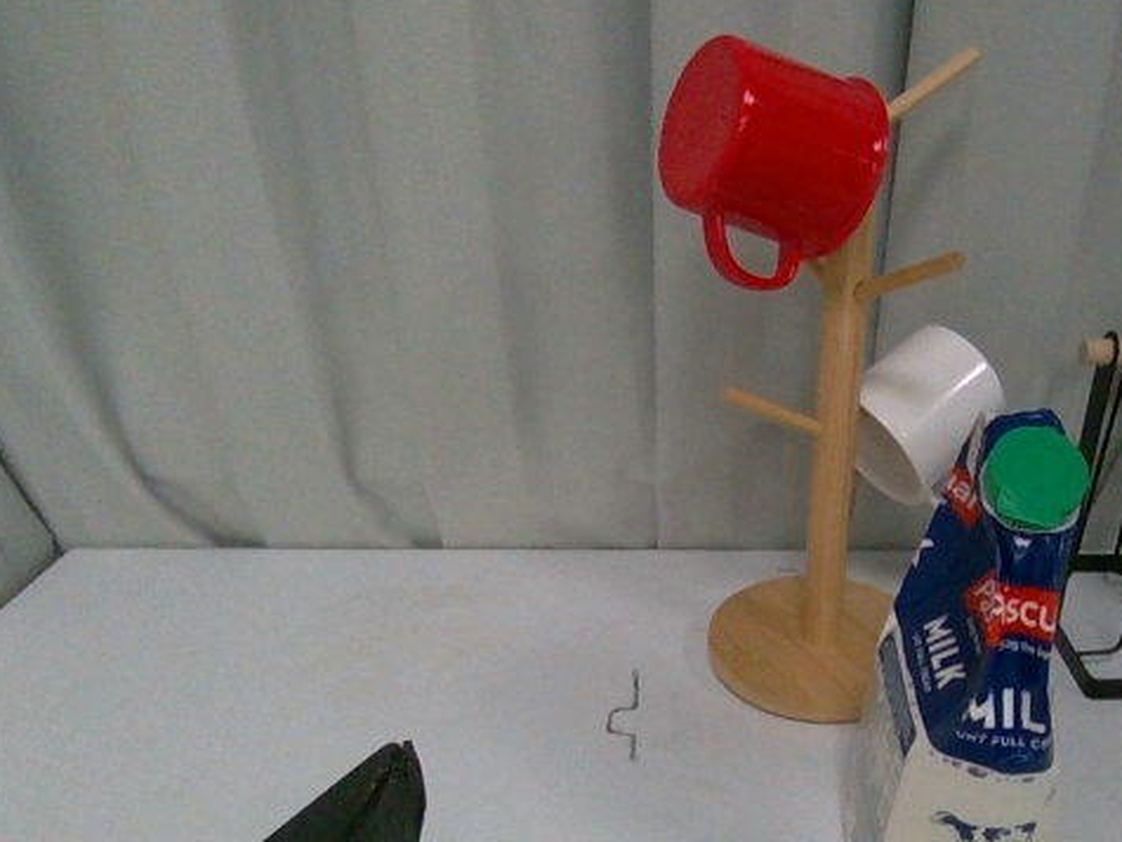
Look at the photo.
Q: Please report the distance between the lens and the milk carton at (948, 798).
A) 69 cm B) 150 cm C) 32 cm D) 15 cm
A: C
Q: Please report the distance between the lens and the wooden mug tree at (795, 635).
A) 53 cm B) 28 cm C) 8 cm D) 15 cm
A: A
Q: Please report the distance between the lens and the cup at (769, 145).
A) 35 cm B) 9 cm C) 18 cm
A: A
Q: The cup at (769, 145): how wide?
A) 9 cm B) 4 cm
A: A
